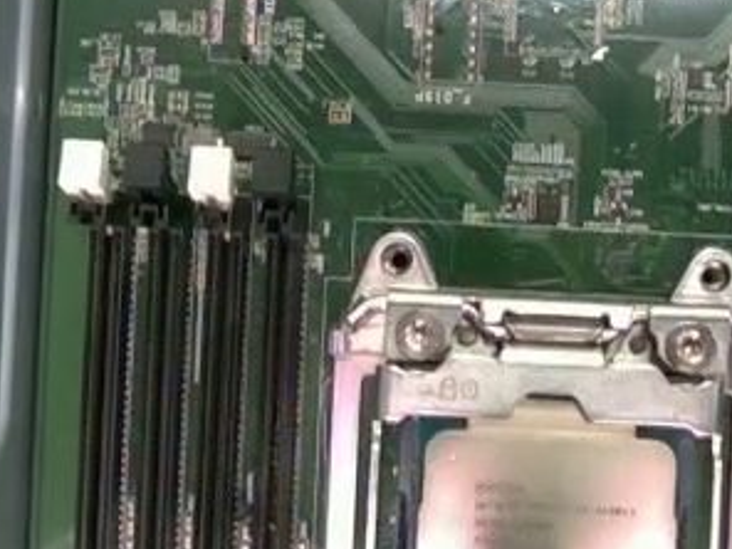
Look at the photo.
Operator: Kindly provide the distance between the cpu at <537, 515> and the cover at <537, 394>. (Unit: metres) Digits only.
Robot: 0.02
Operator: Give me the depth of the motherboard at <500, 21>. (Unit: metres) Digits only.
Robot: 0.17
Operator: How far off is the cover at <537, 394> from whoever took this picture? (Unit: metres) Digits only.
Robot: 0.16
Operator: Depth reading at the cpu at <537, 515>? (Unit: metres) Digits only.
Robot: 0.16
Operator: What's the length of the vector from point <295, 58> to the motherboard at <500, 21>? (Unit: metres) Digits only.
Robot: 0.04
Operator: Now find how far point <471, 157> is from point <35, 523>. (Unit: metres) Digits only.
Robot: 0.10
